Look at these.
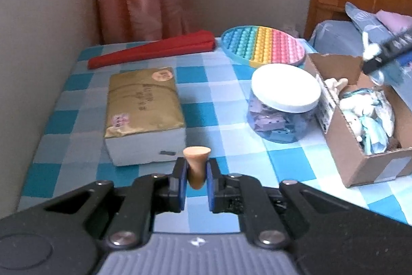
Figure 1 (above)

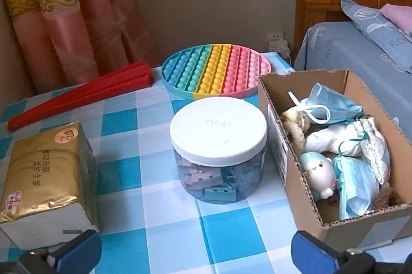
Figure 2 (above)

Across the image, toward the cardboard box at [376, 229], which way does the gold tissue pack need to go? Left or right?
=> Right.
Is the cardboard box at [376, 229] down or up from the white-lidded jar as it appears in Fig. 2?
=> Down.
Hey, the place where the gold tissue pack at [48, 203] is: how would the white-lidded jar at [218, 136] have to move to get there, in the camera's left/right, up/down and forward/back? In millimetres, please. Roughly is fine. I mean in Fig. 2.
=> Left: 160 millimetres, down: 64 millimetres and back: 33 millimetres.
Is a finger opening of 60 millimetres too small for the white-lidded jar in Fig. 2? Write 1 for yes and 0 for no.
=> 1
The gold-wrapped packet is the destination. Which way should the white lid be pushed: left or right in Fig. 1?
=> Left.
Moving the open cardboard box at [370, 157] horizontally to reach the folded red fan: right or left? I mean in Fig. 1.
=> Left.
